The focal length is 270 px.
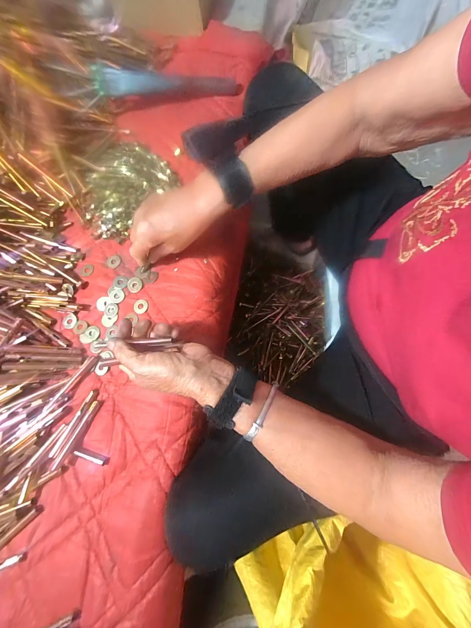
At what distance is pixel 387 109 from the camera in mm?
252

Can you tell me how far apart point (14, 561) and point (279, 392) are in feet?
1.233

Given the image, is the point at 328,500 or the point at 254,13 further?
the point at 254,13

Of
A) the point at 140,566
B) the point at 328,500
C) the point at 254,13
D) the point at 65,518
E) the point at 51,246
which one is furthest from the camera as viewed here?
the point at 254,13

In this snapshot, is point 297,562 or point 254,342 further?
point 254,342

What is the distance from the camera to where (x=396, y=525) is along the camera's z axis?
22.5 centimetres

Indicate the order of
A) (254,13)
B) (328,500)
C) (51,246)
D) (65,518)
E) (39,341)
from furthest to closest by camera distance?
(254,13) → (51,246) → (39,341) → (65,518) → (328,500)

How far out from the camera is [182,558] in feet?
0.825

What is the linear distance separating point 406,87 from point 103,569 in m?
0.584

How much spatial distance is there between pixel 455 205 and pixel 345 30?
1.299m

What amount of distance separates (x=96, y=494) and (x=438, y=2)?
180.9 centimetres

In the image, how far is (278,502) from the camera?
1.005ft

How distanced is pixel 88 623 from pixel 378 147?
24.68 inches

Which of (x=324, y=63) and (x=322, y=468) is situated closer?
(x=322, y=468)

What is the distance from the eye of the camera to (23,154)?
0.446 metres

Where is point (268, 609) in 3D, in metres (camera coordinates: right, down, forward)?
(0.043, 0.386, 0.344)

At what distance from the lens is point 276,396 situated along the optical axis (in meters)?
0.284

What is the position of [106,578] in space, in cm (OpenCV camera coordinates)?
(-14.9, 30.4, 30.2)

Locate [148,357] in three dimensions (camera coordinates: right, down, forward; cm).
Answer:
(-9.1, 4.6, 27.5)

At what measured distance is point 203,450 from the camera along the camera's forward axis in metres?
0.347

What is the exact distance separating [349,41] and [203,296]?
1.292m

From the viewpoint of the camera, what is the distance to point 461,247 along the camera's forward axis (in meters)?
0.208

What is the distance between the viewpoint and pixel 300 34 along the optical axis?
1023 mm
